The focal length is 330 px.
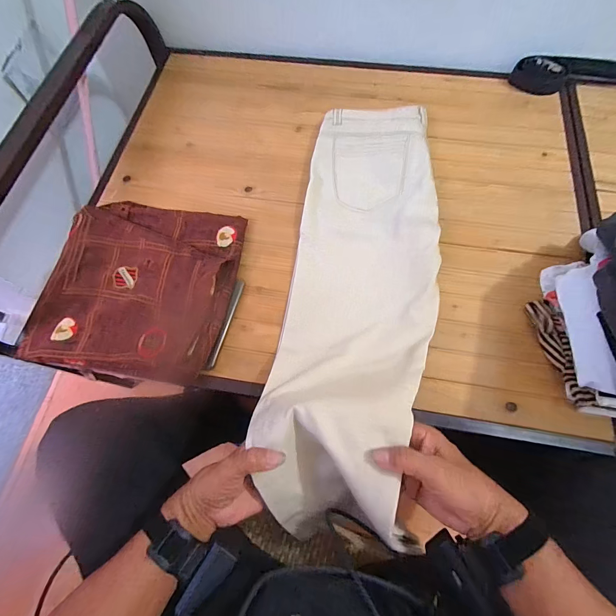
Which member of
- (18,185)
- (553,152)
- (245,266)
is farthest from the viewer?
(18,185)

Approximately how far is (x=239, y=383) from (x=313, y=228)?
0.987ft

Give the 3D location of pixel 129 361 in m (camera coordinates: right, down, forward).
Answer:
(-0.276, 0.082, 0.516)

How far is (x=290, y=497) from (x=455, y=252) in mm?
476

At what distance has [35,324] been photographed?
545 millimetres

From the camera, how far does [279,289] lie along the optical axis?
1.921 feet

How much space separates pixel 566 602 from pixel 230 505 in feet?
1.033

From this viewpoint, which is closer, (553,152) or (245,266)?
(245,266)

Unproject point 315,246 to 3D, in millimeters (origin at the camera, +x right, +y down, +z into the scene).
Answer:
(14, -109, 594)

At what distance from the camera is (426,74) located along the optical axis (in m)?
0.772

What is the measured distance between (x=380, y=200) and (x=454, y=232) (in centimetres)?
14.7

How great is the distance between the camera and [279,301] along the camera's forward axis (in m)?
0.578

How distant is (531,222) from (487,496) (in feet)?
1.671

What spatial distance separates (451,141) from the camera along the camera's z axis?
27.71 inches

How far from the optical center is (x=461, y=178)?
655 millimetres

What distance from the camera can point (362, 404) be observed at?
380 millimetres

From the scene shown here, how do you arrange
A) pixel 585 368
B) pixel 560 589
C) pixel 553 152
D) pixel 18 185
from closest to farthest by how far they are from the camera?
pixel 560 589 < pixel 585 368 < pixel 553 152 < pixel 18 185

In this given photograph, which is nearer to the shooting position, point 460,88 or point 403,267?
point 403,267

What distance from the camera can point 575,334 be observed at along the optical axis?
48.0 cm

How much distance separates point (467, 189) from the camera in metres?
0.641

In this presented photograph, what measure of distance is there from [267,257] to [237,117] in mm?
361

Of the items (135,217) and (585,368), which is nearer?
(585,368)

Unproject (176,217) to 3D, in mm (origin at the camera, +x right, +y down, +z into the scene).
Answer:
(-248, -172, 629)
